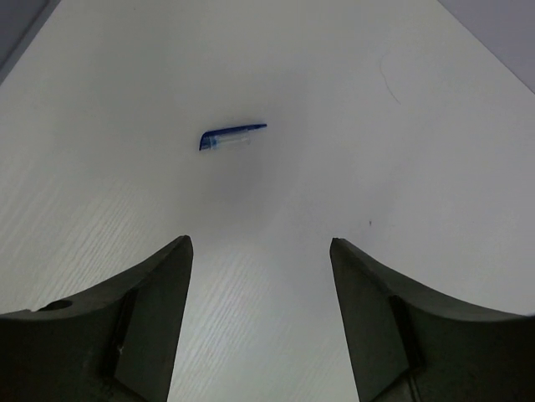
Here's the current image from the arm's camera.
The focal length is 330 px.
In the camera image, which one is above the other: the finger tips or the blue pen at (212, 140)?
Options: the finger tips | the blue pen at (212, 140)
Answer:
the blue pen at (212, 140)
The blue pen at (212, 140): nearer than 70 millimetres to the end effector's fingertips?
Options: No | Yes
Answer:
No
